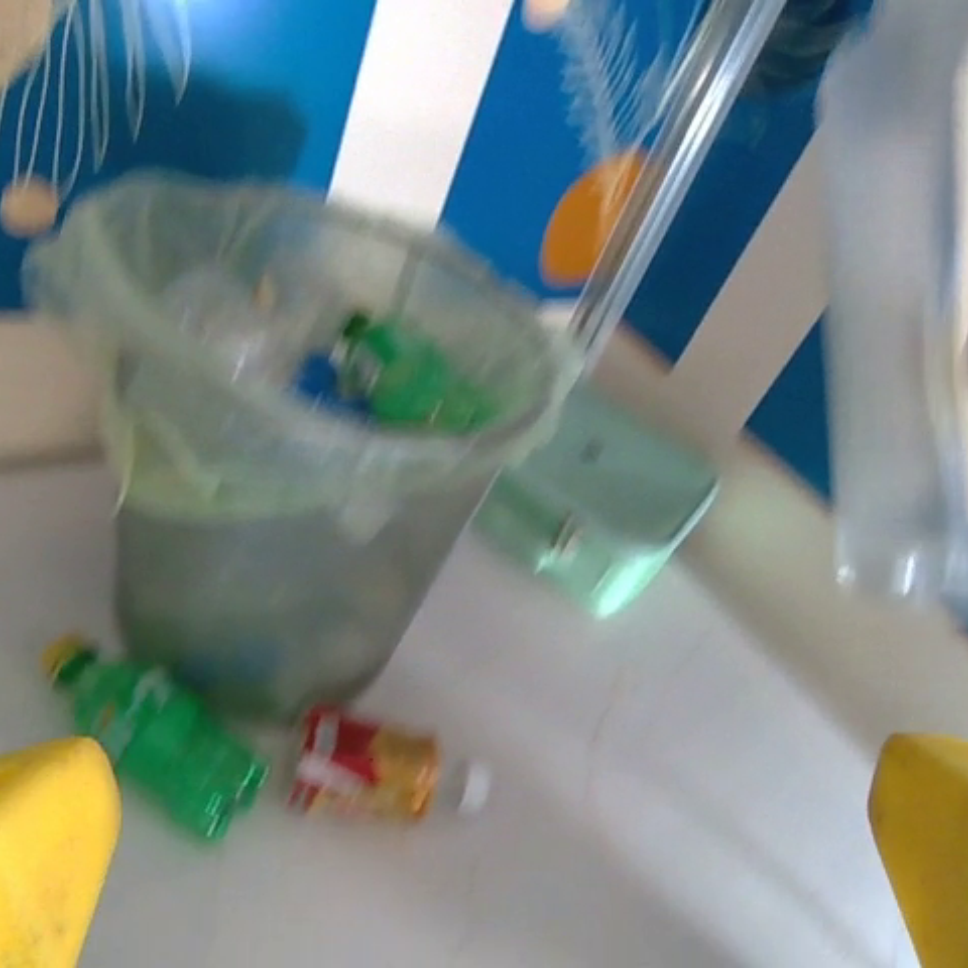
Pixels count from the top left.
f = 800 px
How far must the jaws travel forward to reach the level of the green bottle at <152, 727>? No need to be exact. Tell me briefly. 28 centimeters ahead.
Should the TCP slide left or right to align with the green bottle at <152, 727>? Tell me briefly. Left, I think.
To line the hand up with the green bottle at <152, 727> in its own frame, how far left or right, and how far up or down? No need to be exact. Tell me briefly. Move 19 centimeters left and 26 centimeters down.
